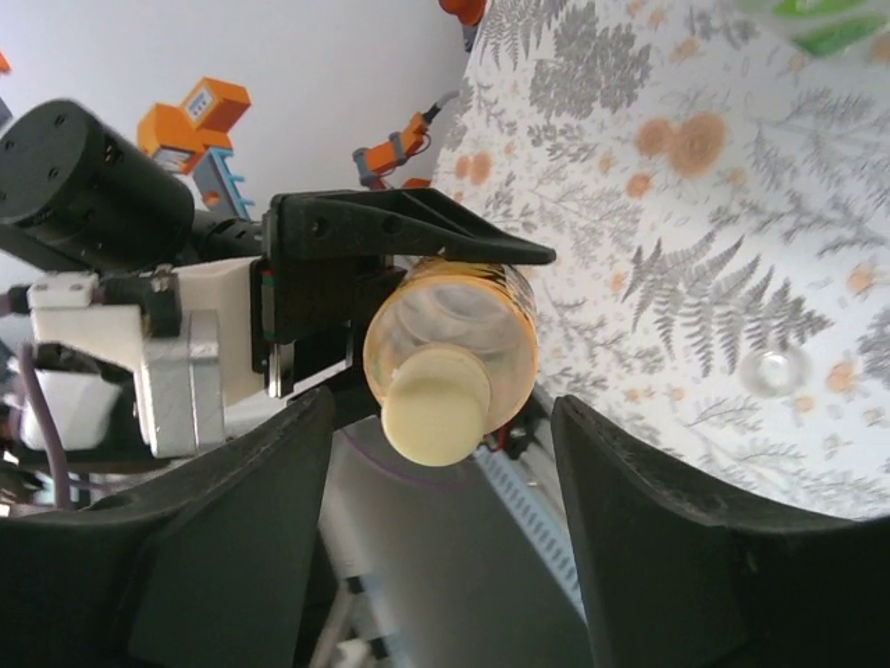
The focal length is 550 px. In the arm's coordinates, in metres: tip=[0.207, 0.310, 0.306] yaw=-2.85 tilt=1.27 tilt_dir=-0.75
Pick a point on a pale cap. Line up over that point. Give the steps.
Pale cap: at (434, 404)
Going straight down, the gripper lands at: (441, 402)
Gap right in the picture ≈ -0.002 m
Gap up in the picture ≈ 0.000 m
Picture right, in the arm's axes = (cos(yaw), sin(yaw)) = (cos(-2.85), sin(-2.85)) = (-0.958, -0.287)
Picture up, in the arm's axes = (-sin(yaw), cos(yaw)) = (0.287, -0.958)
Move = gap right × picture right + gap up × picture up = -0.002 × (-0.958, -0.287) + 0.000 × (0.287, -0.958) = (0.002, 0.001) m
New position = tip + move = (0.207, 0.310) + (0.002, 0.001) = (0.209, 0.311) m
Length of the move = √(0.002² + 0.001²) = 0.002 m
Already lined up (within 0.02 m)? 0.002 < 0.02, so yes
